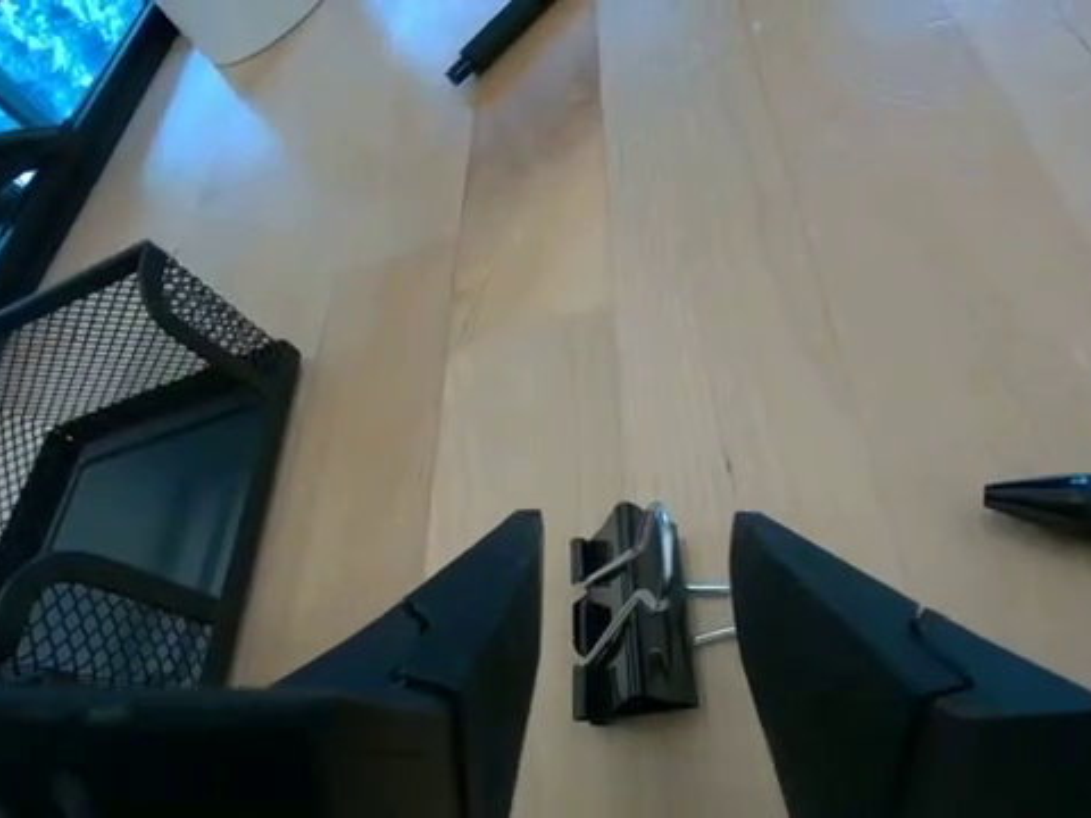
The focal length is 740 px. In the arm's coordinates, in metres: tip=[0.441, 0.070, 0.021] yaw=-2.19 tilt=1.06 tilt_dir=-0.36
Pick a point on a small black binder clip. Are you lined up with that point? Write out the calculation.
Small black binder clip: pixel (633, 619)
Spot straight below the gripper: (683, 595)
Offset right in the image ≈ -0.008 m
Offset up in the image ≈ -0.004 m
Image right, in the arm's axes = (cos(yaw), sin(yaw)) = (cos(-2.19), sin(-2.19)) = (-0.580, -0.814)
Image up, in the arm's axes = (-sin(yaw), cos(yaw)) = (0.814, -0.580)
Move = offset right × image right + offset up × image up = -0.008 × (-0.580, -0.814) + (-0.004) × (0.814, -0.580) = (0.001, 0.009) m
Goal = tip + move = (0.441, 0.070) + (0.001, 0.009) = (0.442, 0.079) m
Length of the move = √(0.001² + 0.009²) = 0.009 m
Lined up (within 0.02 m)? 0.009 < 0.02, so yes
